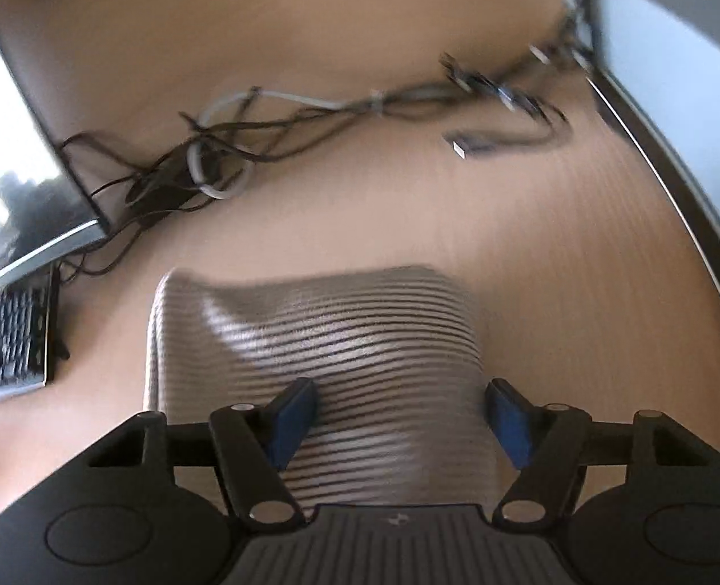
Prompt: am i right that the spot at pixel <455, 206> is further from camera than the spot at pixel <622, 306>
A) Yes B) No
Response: A

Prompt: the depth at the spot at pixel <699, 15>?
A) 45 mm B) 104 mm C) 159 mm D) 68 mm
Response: B

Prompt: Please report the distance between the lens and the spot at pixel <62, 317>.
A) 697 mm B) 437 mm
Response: B

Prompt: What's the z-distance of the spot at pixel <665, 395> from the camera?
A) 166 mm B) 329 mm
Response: A

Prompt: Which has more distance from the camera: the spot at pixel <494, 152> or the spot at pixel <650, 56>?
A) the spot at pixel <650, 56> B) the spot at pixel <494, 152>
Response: B

